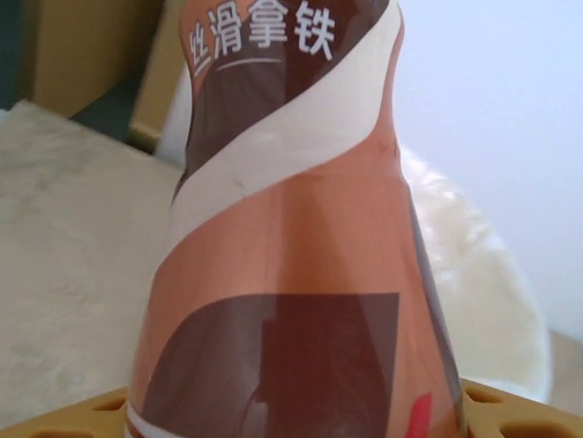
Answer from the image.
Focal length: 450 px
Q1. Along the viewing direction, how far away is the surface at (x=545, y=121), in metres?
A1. 0.608 m

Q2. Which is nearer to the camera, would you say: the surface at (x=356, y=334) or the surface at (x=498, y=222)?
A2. the surface at (x=356, y=334)

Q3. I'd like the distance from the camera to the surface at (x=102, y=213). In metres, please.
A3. 0.572 m

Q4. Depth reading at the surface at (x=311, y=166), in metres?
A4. 0.064 m

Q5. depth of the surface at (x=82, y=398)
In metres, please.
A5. 0.426 m

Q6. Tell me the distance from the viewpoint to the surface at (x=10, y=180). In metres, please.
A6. 0.538 m

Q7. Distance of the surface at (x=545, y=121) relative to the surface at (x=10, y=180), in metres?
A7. 0.690 m

